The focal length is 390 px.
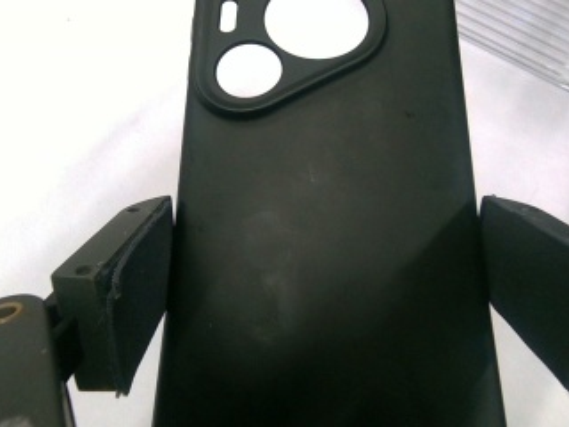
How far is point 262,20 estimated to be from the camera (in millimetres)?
116

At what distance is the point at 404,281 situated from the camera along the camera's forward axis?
8.6cm

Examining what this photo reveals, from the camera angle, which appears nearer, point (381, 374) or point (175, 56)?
point (381, 374)

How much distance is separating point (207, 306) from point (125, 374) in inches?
0.87

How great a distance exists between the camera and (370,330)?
0.084 meters

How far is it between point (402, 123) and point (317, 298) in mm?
48

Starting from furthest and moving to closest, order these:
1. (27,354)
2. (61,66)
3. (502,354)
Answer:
1. (61,66)
2. (502,354)
3. (27,354)

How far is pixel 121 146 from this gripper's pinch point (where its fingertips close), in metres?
0.133

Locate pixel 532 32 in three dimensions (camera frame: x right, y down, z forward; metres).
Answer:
(0.162, -0.118, 0.250)

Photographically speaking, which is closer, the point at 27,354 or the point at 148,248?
the point at 27,354

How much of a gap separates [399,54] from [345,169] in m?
0.037

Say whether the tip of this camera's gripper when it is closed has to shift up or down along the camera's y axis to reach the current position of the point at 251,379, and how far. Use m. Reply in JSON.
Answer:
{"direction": "down", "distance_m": 0.034}

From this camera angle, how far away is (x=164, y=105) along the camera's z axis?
0.210 metres

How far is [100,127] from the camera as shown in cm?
20.2

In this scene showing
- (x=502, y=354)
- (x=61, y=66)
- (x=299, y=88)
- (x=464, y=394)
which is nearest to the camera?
(x=464, y=394)

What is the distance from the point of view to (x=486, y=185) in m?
0.207

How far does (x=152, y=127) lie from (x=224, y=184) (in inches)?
5.06

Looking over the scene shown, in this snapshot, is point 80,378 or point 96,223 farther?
point 96,223

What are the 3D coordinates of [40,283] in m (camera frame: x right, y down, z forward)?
(-0.109, 0.031, 0.171)

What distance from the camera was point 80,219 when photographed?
0.601 ft

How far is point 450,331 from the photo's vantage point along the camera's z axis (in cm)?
8.3

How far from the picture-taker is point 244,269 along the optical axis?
0.291 ft

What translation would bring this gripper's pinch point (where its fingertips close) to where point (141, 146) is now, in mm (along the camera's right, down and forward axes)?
(-84, -37, 88)

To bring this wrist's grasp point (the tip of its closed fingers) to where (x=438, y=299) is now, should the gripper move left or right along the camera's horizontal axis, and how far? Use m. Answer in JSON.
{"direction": "right", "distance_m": 0.024}

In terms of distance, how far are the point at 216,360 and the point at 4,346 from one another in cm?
4.1

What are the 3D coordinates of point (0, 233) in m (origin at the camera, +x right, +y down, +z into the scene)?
(-0.132, 0.010, 0.178)
